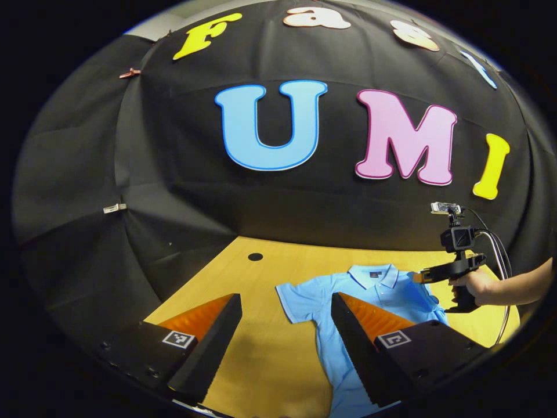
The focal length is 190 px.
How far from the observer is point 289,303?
404 millimetres

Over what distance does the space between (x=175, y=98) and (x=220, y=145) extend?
1.006ft

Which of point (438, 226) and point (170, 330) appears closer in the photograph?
point (170, 330)

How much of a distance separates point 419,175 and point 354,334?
1.861 ft

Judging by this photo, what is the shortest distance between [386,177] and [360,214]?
0.526ft

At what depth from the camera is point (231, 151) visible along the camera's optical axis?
1.767ft

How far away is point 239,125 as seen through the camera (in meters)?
0.50

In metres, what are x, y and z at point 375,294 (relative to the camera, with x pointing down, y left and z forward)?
(0.256, -0.252, 0.392)

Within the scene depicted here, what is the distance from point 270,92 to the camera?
43.9 cm

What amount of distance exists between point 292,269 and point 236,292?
0.19m

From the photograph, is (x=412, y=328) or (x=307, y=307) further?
(x=307, y=307)

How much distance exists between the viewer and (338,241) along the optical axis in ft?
2.10

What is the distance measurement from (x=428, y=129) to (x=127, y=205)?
1.07 metres

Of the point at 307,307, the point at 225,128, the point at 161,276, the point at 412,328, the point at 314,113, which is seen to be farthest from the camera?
the point at 161,276

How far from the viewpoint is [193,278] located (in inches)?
19.13

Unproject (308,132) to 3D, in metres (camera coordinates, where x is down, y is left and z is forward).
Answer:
(-0.242, -0.081, 0.472)

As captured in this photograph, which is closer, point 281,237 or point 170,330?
point 170,330

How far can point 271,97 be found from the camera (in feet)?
1.46

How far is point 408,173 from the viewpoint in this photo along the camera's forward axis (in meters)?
0.45

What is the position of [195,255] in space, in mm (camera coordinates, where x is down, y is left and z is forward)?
(221, 355, 715)

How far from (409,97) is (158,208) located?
975mm

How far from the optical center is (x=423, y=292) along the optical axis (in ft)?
1.13

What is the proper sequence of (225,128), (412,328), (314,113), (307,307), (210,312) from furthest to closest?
1. (225,128)
2. (314,113)
3. (307,307)
4. (210,312)
5. (412,328)
